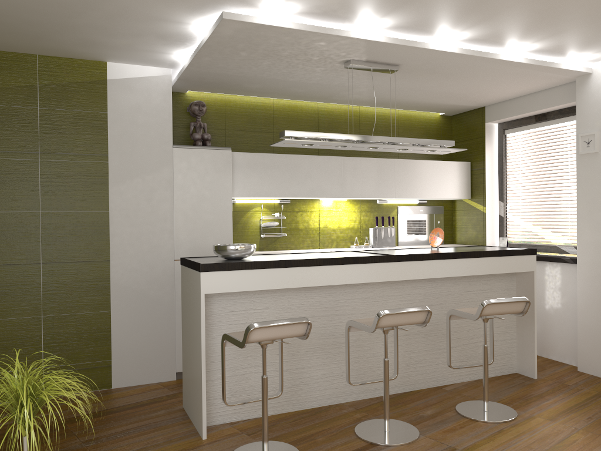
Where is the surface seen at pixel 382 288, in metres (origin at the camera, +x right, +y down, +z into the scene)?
(0.65, 0.50, 4.13)

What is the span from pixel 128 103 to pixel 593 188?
411cm

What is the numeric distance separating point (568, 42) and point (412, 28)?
4.32 feet

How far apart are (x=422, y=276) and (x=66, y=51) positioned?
330 cm

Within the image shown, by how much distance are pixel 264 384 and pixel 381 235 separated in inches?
122

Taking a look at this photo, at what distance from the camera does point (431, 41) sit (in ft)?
13.0

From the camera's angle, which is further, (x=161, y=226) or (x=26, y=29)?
(x=161, y=226)

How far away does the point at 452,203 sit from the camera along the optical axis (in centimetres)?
643

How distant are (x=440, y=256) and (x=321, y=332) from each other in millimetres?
1110

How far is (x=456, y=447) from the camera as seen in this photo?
3193mm

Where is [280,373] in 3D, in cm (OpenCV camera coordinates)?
(-13, 95, 332)

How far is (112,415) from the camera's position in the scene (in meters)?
3.79

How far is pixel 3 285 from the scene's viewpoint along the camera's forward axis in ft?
13.4

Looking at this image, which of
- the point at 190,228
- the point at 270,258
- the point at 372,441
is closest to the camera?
the point at 372,441

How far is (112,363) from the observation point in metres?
4.40

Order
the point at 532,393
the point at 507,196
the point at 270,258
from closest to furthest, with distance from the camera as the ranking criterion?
1. the point at 270,258
2. the point at 532,393
3. the point at 507,196

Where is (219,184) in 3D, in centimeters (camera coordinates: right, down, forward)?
(-74, -37, 477)

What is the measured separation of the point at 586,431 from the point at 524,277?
150 centimetres

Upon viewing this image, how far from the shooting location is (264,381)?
307 centimetres

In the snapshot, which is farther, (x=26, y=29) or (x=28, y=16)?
(x=26, y=29)

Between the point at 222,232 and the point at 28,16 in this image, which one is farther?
the point at 222,232

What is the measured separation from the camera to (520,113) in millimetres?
5447

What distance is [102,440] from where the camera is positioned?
3358mm
